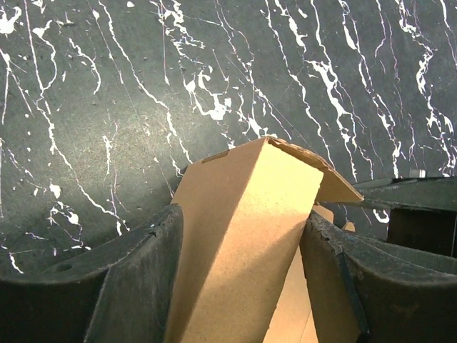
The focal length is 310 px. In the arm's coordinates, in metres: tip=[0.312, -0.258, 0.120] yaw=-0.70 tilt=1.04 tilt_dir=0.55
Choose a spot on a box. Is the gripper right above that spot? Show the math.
Box: pixel (248, 192)
Where the gripper would land: (239, 211)
Gap right in the picture ≈ -0.011 m (measured parallel to the ground, though from here the point appears right of the landing spot)
Gap up in the picture ≈ 0.008 m
Picture right, in the arm's axes = (cos(yaw), sin(yaw)) = (cos(-0.70), sin(-0.70)) = (0.765, -0.644)
Picture up, in the arm's axes = (-sin(yaw), cos(yaw)) = (0.644, 0.765)
Move = gap right × picture right + gap up × picture up = -0.011 × (0.765, -0.644) + 0.008 × (0.644, 0.765) = (-0.003, 0.013) m
New position = tip + move = (0.312, -0.258) + (-0.003, 0.013) = (0.309, -0.245) m
Length of the move = √((-0.003)² + 0.013²) = 0.013 m
Lined up (within 0.02 m)? 0.013 < 0.02, so yes
